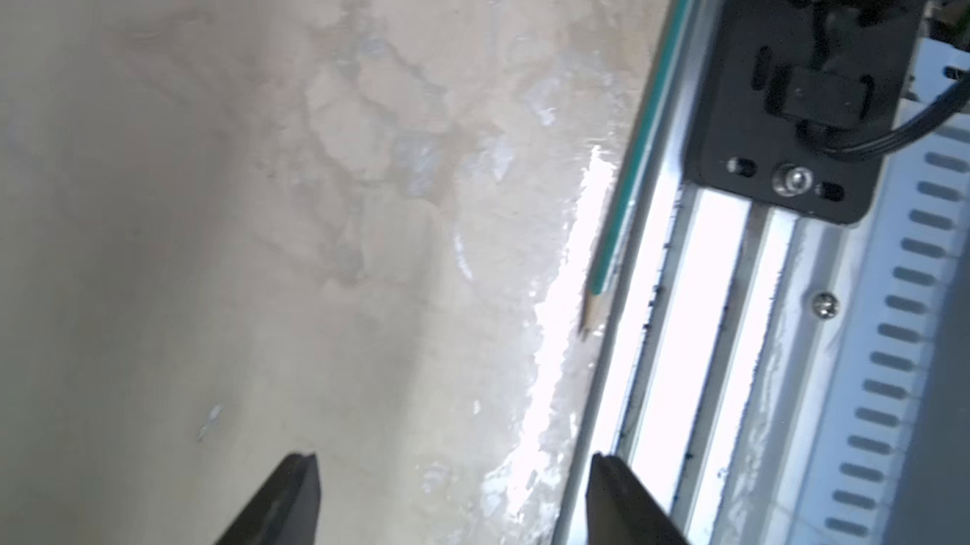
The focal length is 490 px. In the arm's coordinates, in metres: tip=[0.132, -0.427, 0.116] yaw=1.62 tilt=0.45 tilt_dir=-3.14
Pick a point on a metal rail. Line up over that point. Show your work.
Metal rail: pixel (711, 246)
Where the gripper would land: (456, 339)
Error right in the picture ≈ 0.099 m
Error up in the picture ≈ 0.033 m
Picture right, in the arm's axes = (cos(yaw), sin(yaw)) = (cos(1.62), sin(1.62)) = (-0.049, 0.999)
Picture up, in the arm's axes = (-sin(yaw), cos(yaw)) = (-0.999, -0.049)
Move = error right × picture right + error up × picture up = 0.099 × (-0.049, 0.999) + 0.033 × (-0.999, -0.049) = (-0.038, 0.097) m
Goal = tip + move = (0.132, -0.427) + (-0.038, 0.097) = (0.094, -0.330) m
Distance to move = √((-0.038)² + 0.097²) = 0.104 m
Lined up before the move (within 0.02 m)? 0.104 ≥ 0.02, so no
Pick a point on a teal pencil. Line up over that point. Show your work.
Teal pencil: pixel (654, 100)
Where the gripper would land: (456, 339)
Error right in the picture ≈ 0.075 m
Error up in the picture ≈ 0.085 m
Picture right, in the arm's axes = (cos(yaw), sin(yaw)) = (cos(1.62), sin(1.62)) = (-0.049, 0.999)
Picture up, in the arm's axes = (-sin(yaw), cos(yaw)) = (-0.999, -0.049)
Move = error right × picture right + error up × picture up = 0.075 × (-0.049, 0.999) + 0.085 × (-0.999, -0.049) = (-0.089, 0.071) m
Goal = tip + move = (0.132, -0.427) + (-0.089, 0.071) = (0.043, -0.356) m
Distance to move = √((-0.089)² + 0.071²) = 0.114 m
Lined up before the move (within 0.02 m)? 0.114 ≥ 0.02, so no
